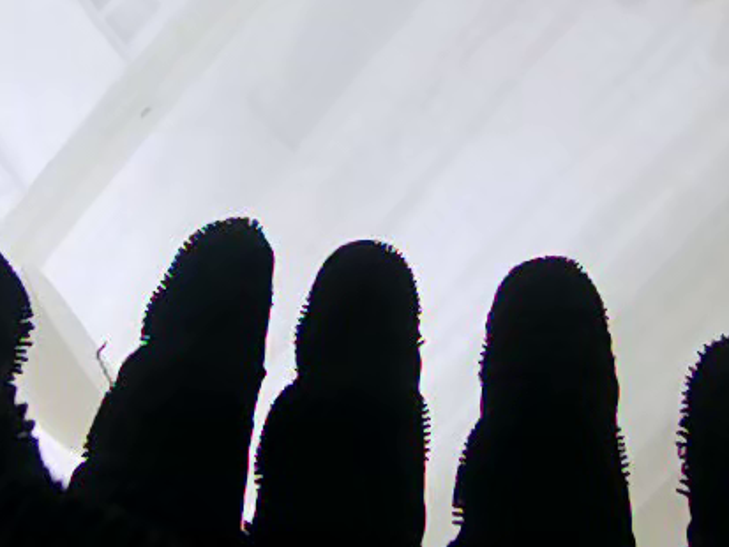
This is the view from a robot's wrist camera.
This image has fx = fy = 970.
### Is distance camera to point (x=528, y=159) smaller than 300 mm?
No.

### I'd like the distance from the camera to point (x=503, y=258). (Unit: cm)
50.7

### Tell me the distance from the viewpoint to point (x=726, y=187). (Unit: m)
0.467

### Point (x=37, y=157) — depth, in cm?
64.5

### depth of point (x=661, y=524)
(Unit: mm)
473

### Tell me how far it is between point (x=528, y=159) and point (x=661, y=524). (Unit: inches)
7.3

